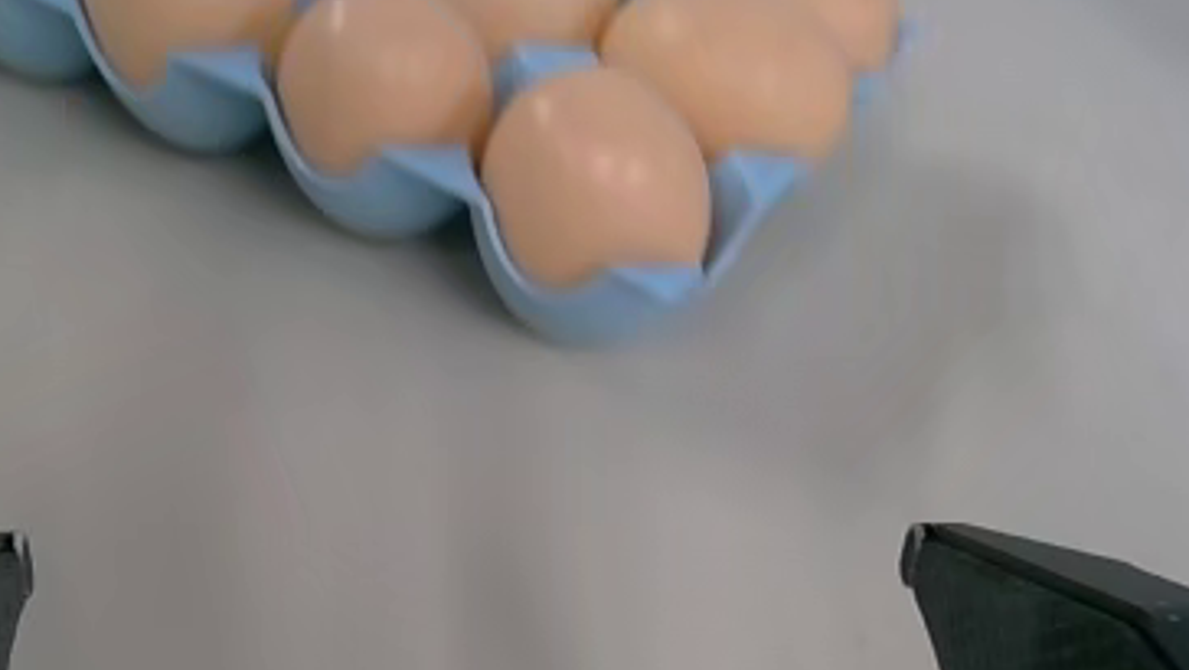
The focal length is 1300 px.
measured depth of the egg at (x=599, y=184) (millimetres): 227
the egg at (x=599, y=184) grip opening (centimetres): 3.9
